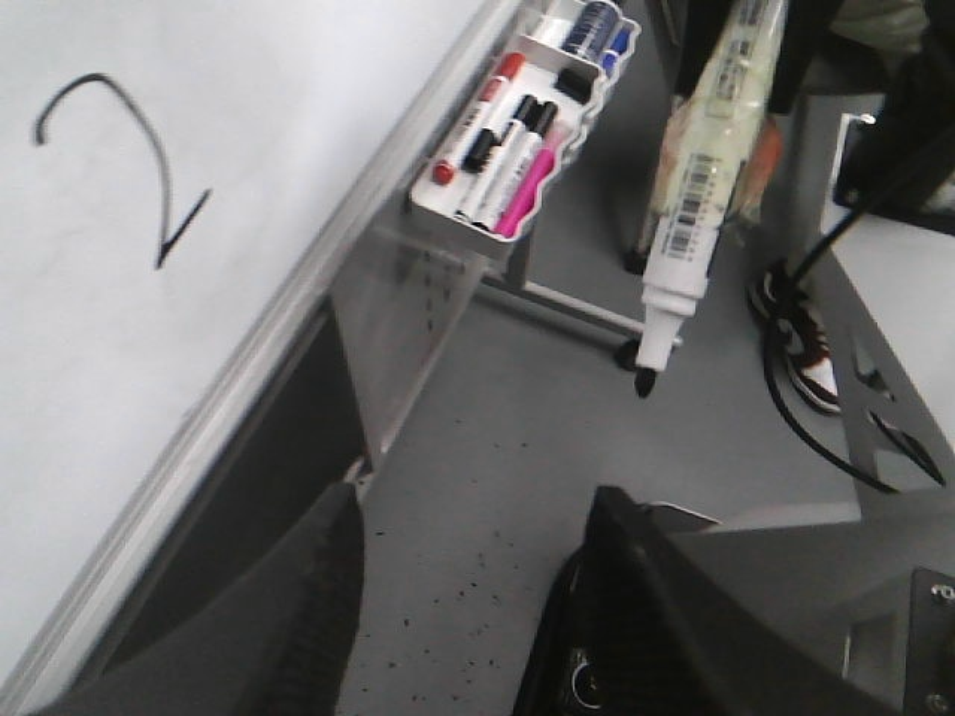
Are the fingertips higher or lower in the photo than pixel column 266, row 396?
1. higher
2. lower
2. lower
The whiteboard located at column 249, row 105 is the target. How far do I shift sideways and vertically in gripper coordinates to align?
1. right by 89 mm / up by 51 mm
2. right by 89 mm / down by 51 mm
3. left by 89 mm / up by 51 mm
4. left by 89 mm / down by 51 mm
3. left by 89 mm / up by 51 mm
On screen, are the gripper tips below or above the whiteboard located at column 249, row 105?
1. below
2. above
1. below
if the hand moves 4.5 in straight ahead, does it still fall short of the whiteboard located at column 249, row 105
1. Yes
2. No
1. Yes
